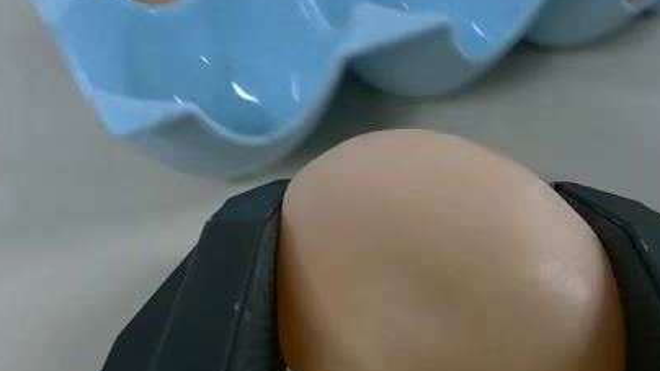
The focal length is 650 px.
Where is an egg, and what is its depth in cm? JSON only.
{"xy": [450, 306], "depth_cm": 7.3}
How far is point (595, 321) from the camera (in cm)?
7.3
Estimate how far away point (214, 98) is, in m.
0.127
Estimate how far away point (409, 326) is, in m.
0.073
